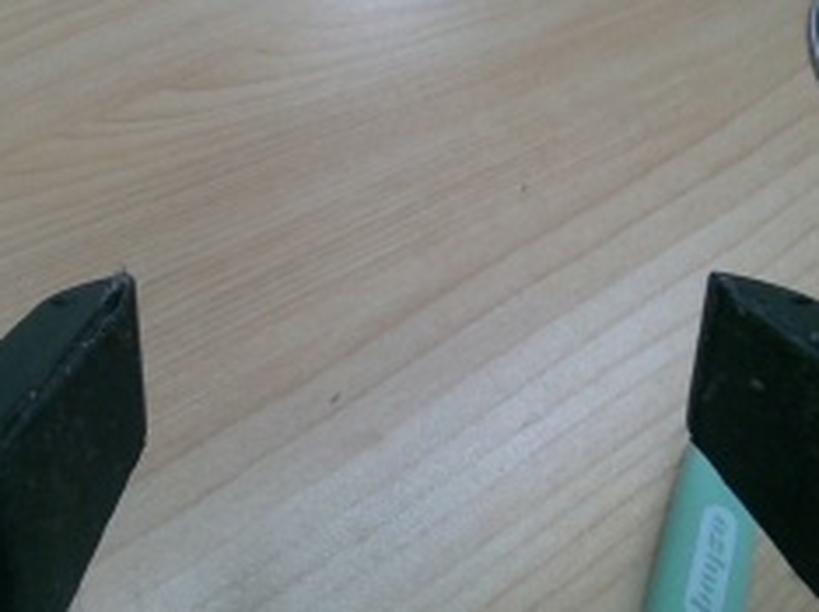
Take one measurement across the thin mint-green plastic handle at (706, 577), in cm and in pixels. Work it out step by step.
True size ~ 1.7 cm
Opposite edges: (657, 568), (746, 586)
Size in pixels = sqrt((746 - 657)**2 + (586 - 568)**2) = 91 px
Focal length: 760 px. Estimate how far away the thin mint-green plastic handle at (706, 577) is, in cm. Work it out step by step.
Distance from the camera = focal length * true size / size in pixels = 760 * 1.7 / 91 = 14.2 cm
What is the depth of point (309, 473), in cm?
16.9
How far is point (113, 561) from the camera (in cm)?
15.9
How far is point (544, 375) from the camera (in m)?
0.181
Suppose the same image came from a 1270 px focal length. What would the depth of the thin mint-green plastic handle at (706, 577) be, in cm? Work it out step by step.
Distance from the camera = focal length * true size / size in pixels = 1270 * 1.7 / 91 = 23.7 cm
